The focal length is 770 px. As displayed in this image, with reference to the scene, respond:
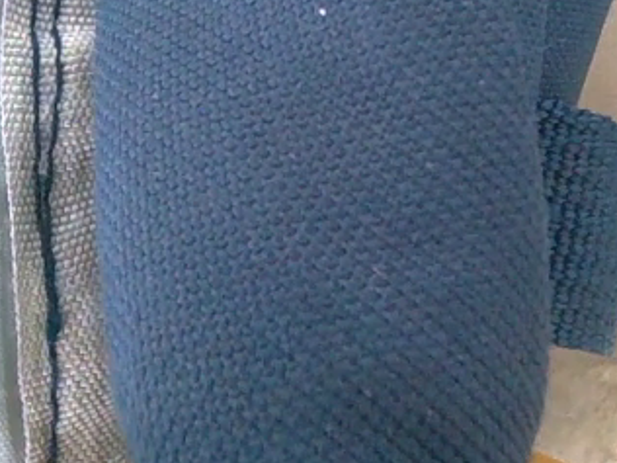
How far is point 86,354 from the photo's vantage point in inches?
3.96

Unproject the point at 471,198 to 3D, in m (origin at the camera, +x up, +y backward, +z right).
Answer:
(0.003, -0.062, 0.013)

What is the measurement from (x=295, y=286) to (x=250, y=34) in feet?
0.073

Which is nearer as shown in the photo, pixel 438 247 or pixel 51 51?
pixel 438 247

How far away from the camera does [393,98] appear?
0.063m

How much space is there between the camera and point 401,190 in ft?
0.203

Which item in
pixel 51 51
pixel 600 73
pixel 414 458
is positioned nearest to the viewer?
pixel 414 458

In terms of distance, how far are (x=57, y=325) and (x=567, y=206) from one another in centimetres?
6.4

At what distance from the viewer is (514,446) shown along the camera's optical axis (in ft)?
0.201

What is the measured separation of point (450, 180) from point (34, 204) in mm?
58

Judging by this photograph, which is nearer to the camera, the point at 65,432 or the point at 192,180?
the point at 192,180

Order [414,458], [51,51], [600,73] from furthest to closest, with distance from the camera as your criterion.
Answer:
1. [600,73]
2. [51,51]
3. [414,458]

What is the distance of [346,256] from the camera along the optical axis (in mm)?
61

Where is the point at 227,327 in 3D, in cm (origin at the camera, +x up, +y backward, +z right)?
(-0.7, -6.1, -0.6)

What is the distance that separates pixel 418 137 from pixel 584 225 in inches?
1.15

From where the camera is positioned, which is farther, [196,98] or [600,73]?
[600,73]

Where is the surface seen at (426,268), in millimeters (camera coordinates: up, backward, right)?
(-3, -61, 9)

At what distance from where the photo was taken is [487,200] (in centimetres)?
6.2

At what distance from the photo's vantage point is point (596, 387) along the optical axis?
17.9 centimetres

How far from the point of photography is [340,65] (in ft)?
0.209

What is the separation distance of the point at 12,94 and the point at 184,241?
0.044 m

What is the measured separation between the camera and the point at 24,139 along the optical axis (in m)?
0.096
